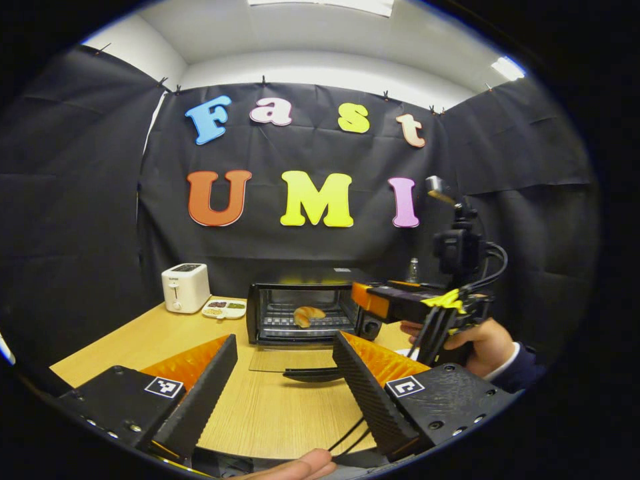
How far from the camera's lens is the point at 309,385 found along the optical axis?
0.311m

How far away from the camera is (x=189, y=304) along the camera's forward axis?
53.4 centimetres

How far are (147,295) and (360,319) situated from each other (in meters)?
0.955

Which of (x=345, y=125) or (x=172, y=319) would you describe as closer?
(x=172, y=319)

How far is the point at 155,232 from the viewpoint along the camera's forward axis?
764 millimetres

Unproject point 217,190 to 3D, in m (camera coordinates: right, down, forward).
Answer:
(-0.447, -0.254, 0.836)

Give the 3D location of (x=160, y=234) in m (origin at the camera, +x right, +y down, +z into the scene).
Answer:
(-0.716, -0.034, 0.765)

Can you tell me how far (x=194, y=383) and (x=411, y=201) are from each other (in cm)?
110.8

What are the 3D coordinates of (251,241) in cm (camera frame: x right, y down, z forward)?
(-28.8, 0.4, 86.8)

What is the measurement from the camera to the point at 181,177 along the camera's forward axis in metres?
0.788

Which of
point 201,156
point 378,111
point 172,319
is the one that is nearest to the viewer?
point 172,319

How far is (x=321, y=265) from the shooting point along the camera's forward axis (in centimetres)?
90.9

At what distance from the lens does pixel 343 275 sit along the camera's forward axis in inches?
21.99

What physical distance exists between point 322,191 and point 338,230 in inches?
8.23

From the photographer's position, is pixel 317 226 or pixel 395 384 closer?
pixel 395 384

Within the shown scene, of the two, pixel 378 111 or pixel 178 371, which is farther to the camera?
pixel 378 111

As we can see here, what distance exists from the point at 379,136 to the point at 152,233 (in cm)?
128.8

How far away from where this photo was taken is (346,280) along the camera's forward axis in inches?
19.89

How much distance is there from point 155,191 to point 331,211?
2.735 ft

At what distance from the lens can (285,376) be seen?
29.3cm

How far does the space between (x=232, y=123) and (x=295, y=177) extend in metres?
0.476

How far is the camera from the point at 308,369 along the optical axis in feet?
0.999

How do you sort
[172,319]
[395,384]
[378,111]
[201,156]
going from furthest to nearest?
[378,111]
[201,156]
[172,319]
[395,384]
